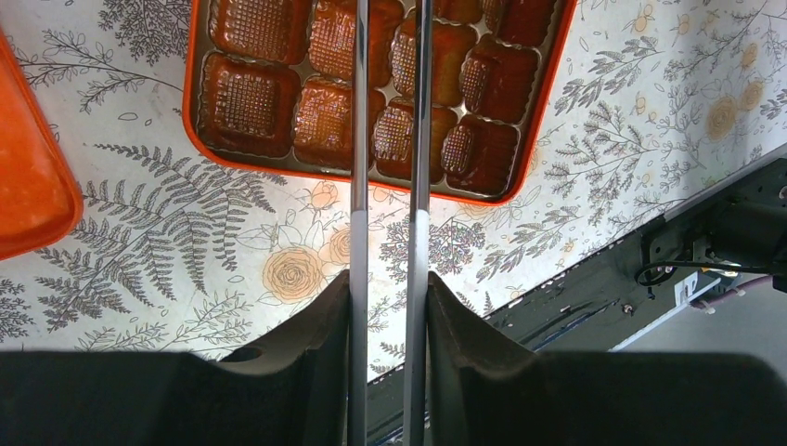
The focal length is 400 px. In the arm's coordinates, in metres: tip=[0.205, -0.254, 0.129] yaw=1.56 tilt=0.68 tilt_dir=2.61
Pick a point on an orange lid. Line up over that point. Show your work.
Orange lid: at (39, 190)
Going straight down, the gripper lands at: (320, 203)
Error right in the picture ≈ -0.144 m
Error up in the picture ≈ 0.018 m
Picture right, in the arm's axes = (cos(yaw), sin(yaw)) = (cos(1.56), sin(1.56)) = (0.011, 1.000)
Picture up, in the arm's axes = (-sin(yaw), cos(yaw)) = (-1.000, 0.011)
Move = error right × picture right + error up × picture up = -0.144 × (0.011, 1.000) + 0.018 × (-1.000, 0.011) = (-0.020, -0.144) m
New position = tip + move = (0.205, -0.254) + (-0.020, -0.144) = (0.185, -0.398) m
Length of the move = √((-0.020)² + (-0.144)²) = 0.145 m
Already lined up (within 0.02 m)? 0.145 ≥ 0.02, so no
